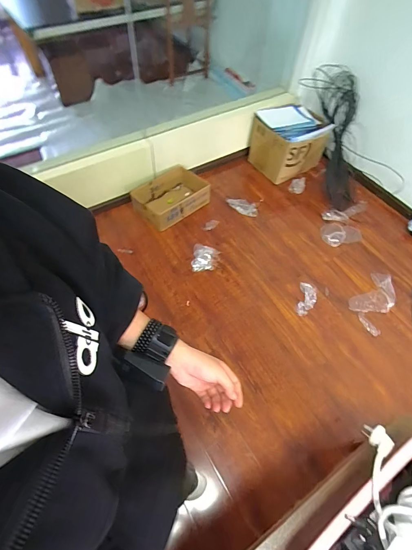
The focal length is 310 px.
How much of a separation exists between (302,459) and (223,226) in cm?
118.3

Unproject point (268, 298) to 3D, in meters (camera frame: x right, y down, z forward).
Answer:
(0.308, 0.114, 1.541)

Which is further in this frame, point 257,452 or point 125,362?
point 257,452

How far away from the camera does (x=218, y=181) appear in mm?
1913

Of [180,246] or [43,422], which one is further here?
[180,246]

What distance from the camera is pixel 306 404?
4.244ft

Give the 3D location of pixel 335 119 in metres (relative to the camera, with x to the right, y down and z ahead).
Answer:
(0.804, -0.969, 1.939)

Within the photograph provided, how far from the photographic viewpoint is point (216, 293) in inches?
61.34

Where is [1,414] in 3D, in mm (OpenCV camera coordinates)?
(-127, 87, 193)

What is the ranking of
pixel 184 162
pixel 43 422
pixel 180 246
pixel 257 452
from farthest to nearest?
pixel 184 162, pixel 180 246, pixel 257 452, pixel 43 422

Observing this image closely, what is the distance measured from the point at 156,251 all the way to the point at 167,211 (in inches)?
9.09

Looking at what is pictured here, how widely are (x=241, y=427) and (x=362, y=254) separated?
3.708 feet

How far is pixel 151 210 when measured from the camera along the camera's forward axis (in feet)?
5.452

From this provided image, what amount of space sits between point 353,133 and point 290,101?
48.1 cm

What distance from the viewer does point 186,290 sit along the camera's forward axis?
1.567 meters

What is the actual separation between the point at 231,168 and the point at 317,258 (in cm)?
79.5

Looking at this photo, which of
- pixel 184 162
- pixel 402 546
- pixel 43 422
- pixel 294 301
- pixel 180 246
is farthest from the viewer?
pixel 184 162

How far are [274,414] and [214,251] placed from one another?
0.828 metres

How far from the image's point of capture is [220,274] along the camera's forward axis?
5.282ft

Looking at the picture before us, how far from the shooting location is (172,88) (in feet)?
8.061

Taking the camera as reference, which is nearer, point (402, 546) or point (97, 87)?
point (402, 546)

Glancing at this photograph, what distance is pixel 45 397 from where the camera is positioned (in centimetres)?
22.1

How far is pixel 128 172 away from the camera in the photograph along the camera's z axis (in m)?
1.713
